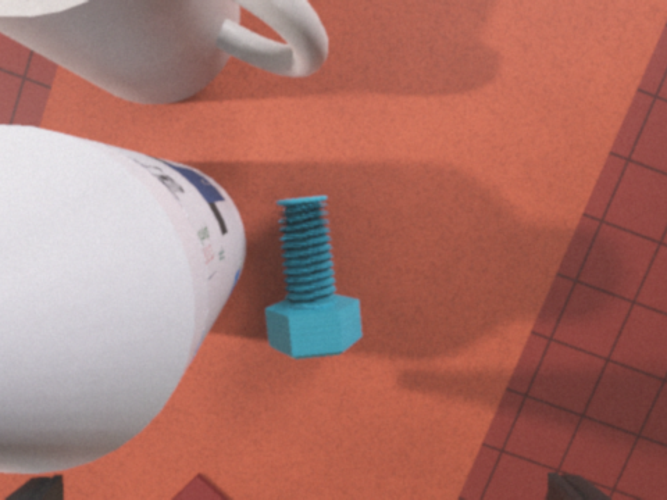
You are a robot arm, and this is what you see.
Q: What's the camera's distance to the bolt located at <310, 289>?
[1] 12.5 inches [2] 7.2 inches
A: 2
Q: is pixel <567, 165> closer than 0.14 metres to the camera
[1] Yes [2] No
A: 2
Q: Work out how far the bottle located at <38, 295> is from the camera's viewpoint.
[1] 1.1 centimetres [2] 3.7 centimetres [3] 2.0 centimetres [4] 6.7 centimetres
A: 4
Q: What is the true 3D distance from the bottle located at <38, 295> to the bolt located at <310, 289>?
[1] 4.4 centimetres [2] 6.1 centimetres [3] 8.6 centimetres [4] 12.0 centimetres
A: 4
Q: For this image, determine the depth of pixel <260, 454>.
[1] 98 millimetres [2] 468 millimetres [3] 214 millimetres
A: 3
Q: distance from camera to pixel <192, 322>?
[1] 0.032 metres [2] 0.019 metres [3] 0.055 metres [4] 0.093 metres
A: 4
